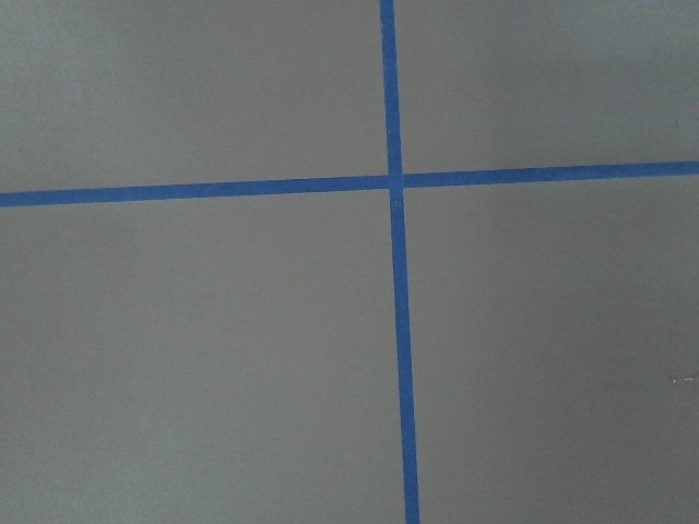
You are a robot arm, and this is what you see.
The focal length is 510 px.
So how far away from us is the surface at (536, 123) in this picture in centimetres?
Around 36.2 cm.
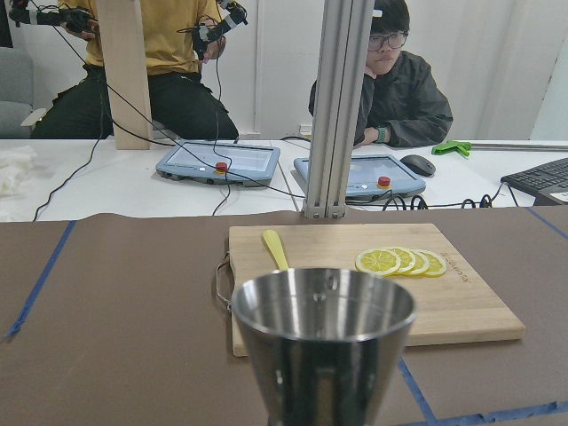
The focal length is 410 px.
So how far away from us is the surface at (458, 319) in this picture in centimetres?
Around 47.0 cm.
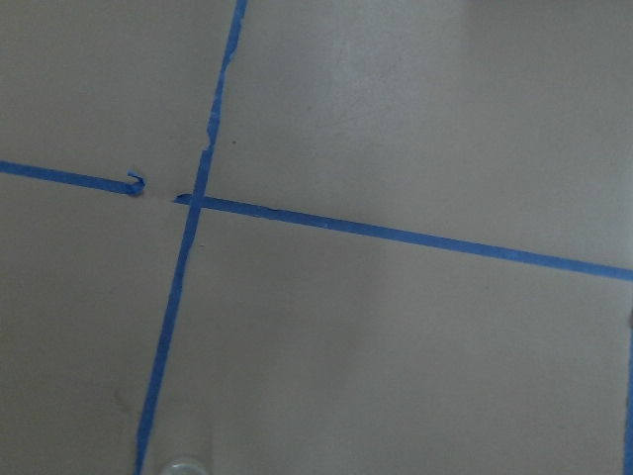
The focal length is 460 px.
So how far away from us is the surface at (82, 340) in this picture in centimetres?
Around 37.7 cm.
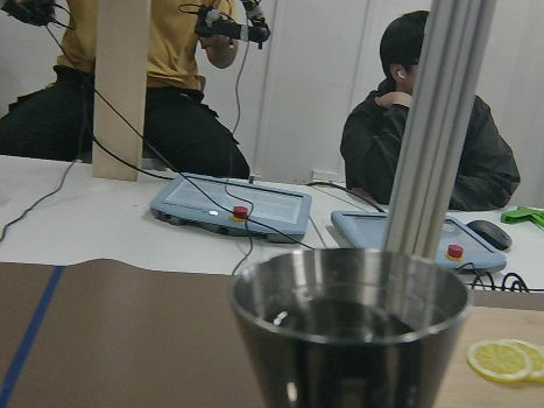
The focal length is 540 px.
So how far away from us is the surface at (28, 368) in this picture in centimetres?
Around 45.3 cm.
